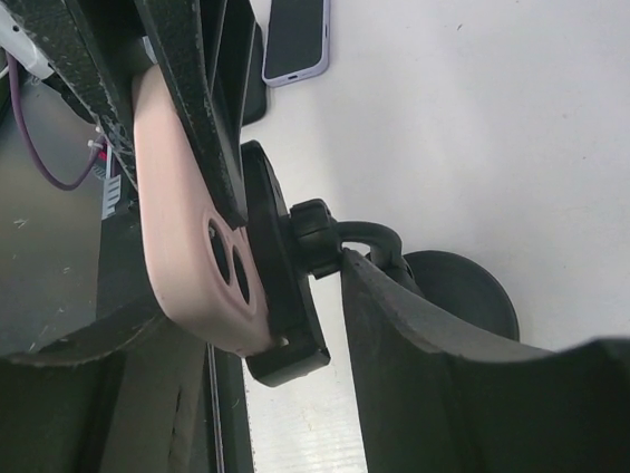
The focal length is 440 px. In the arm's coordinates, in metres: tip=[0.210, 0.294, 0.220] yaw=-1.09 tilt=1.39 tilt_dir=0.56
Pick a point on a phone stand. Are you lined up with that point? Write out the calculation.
Phone stand: pixel (281, 285)
Going straight down, the gripper lands at: (276, 262)
Offset right in the image ≈ 0.004 m
Offset up in the image ≈ -0.010 m
Image right, in the arm's axes = (cos(yaw), sin(yaw)) = (cos(-1.09), sin(-1.09)) = (0.462, -0.887)
Image up, in the arm's axes = (-sin(yaw), cos(yaw)) = (0.887, 0.462)
Move = offset right * image right + offset up * image up = 0.004 * (0.462, -0.887) + (-0.010) * (0.887, 0.462) = (-0.007, -0.008) m
New position = tip + move = (0.210, 0.294) + (-0.007, -0.008) = (0.203, 0.286) m
Distance to move = sqrt((-0.007)^2 + (-0.008)^2) = 0.011 m
Lined up (within 0.02 m)? 0.011 < 0.02, so yes
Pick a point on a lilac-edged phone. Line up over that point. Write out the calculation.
Lilac-edged phone: pixel (298, 29)
Going straight down, the gripper lands at: (276, 262)
Offset right in the image ≈ -0.062 m, ignoring height (the point only appears right of the landing spot because of the viewpoint)
Offset up in the image ≈ 0.353 m
Image right, in the arm's axes = (cos(yaw), sin(yaw)) = (cos(-1.09), sin(-1.09)) = (0.462, -0.887)
Image up, in the arm's axes = (-sin(yaw), cos(yaw)) = (0.887, 0.462)
Move = offset right * image right + offset up * image up = -0.062 * (0.462, -0.887) + 0.353 * (0.887, 0.462) = (0.284, 0.218) m
New position = tip + move = (0.210, 0.294) + (0.284, 0.218) = (0.494, 0.512) m
Distance to move = sqrt(0.284^2 + 0.218^2) = 0.358 m
Lined up before the move (within 0.02 m)? 0.358 >= 0.02, so no
